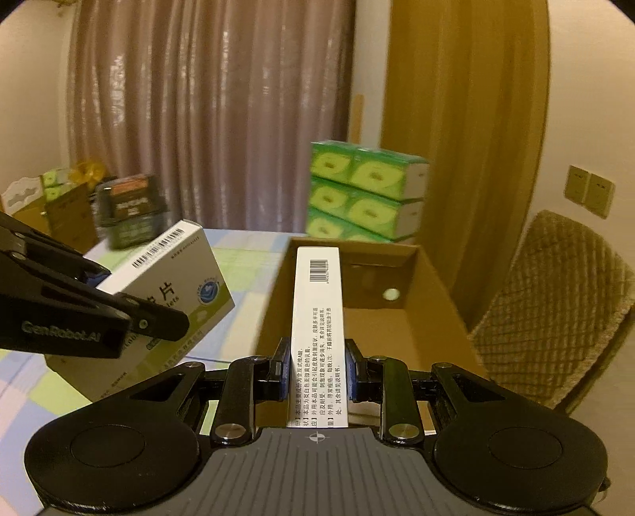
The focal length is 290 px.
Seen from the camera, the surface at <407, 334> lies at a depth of 0.472 meters.
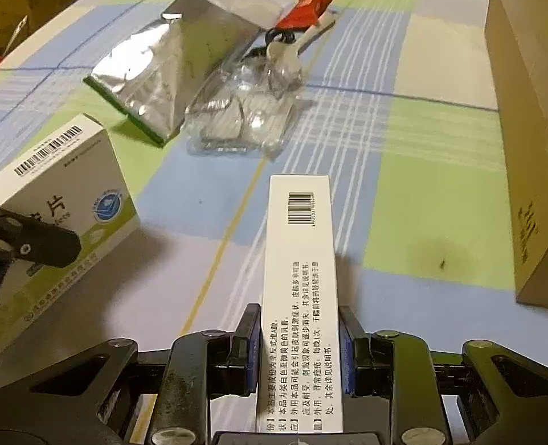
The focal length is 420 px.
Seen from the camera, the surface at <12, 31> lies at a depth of 1.000 meters.
